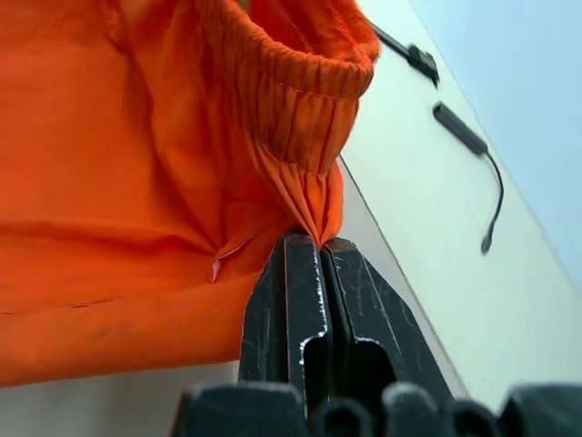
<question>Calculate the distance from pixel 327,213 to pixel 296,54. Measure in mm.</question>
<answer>38 millimeters</answer>
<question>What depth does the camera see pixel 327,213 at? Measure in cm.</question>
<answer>9.2 centimeters</answer>
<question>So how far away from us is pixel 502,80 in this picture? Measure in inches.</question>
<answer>21.4 inches</answer>
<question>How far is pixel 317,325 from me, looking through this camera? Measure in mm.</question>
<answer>61 millimeters</answer>
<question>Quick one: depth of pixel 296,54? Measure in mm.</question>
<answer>78 millimeters</answer>
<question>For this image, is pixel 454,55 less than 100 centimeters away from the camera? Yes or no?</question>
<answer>Yes</answer>
